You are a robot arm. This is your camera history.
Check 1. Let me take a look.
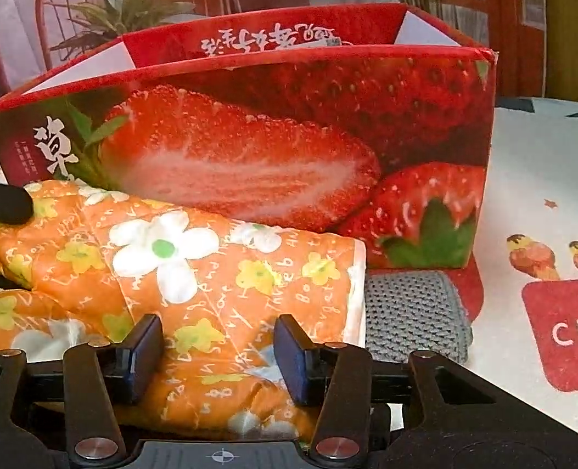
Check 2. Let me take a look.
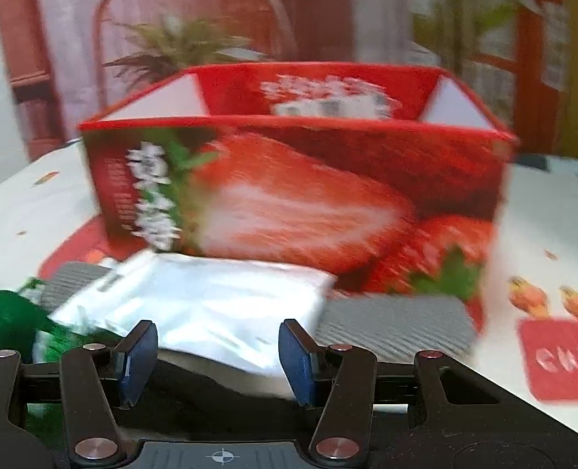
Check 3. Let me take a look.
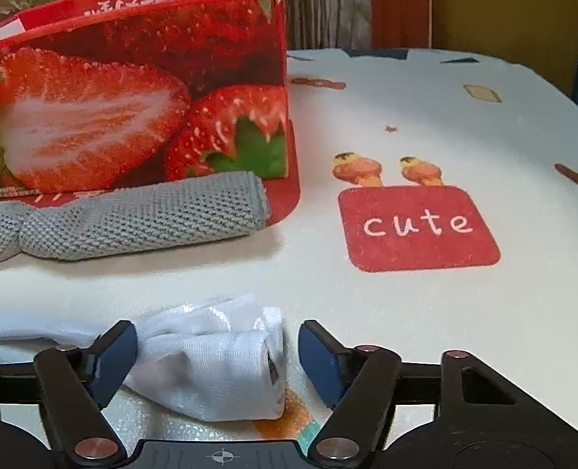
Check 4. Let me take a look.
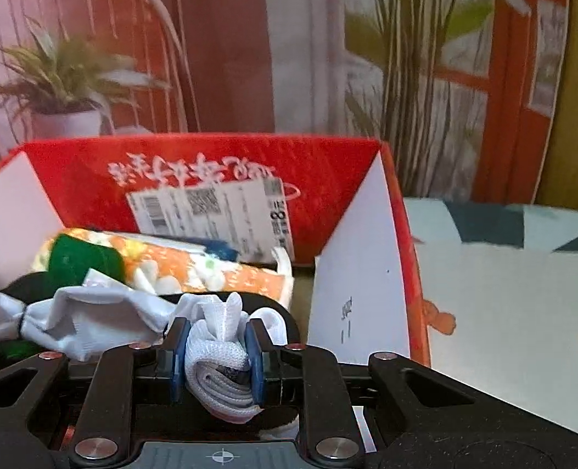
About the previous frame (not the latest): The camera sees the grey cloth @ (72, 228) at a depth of 8.5 in.
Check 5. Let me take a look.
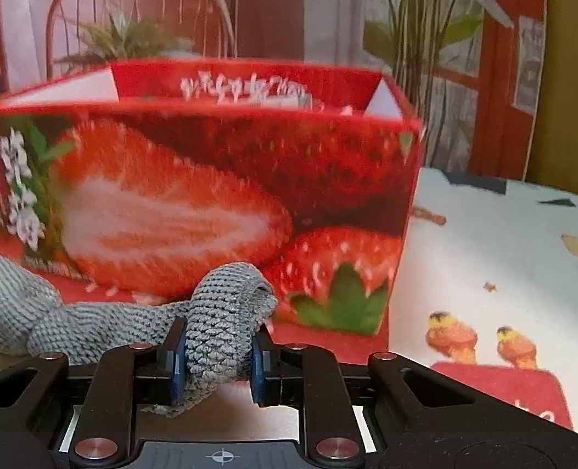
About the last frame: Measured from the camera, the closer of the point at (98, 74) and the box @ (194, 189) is the box @ (194, 189).
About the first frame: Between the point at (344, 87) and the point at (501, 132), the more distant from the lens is the point at (501, 132).
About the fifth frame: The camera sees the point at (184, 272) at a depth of 9.5 in.
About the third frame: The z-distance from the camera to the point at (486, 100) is 15.8 in.
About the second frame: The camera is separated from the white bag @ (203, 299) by 9.7 in.
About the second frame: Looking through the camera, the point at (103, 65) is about 29.4 in away.
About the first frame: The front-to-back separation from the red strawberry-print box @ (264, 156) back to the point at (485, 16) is 12.3 in.
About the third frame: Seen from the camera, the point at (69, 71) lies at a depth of 8.5 in.
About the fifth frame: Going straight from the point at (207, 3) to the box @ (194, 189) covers 20.6 in.
